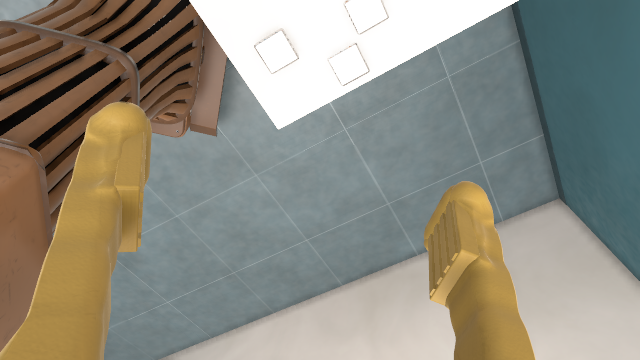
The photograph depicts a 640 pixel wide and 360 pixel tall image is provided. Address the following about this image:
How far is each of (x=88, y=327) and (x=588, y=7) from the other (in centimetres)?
106.6

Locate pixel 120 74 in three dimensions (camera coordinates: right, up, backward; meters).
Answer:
(-0.345, 0.183, -0.658)

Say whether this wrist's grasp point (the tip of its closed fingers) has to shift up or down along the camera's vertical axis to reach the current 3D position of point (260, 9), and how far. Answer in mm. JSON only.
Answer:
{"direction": "up", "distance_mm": 171}

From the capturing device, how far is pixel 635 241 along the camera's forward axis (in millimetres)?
1135

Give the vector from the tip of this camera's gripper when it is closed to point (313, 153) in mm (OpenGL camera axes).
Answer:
(-19, 101, -1326)

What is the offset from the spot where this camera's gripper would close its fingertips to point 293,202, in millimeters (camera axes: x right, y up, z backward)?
(-104, -95, -1452)

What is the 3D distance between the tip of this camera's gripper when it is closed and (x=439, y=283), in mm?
57

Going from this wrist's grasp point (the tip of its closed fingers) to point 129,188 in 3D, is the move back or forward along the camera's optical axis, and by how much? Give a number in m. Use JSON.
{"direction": "back", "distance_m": 0.046}

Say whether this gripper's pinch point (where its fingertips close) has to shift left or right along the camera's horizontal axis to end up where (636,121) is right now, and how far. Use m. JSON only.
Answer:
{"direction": "right", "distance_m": 0.717}

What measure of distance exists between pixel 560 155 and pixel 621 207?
1.054 feet

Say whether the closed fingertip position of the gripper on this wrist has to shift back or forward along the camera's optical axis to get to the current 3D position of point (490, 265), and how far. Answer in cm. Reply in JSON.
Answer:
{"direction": "back", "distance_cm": 3.1}

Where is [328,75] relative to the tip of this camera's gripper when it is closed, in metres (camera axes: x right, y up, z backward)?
(0.016, 0.116, -0.288)

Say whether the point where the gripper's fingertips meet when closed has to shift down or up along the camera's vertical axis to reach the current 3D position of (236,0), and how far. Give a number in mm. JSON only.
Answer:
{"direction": "up", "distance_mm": 178}

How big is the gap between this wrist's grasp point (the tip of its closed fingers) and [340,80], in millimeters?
303

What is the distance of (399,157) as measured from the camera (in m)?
1.486

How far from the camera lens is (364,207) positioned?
1615mm

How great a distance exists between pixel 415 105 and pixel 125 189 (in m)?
1.364

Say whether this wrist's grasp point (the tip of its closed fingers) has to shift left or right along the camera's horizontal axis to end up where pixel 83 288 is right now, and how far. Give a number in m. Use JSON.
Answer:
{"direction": "left", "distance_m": 0.035}

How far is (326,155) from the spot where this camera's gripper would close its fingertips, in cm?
133.7

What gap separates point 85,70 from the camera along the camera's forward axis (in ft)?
2.085
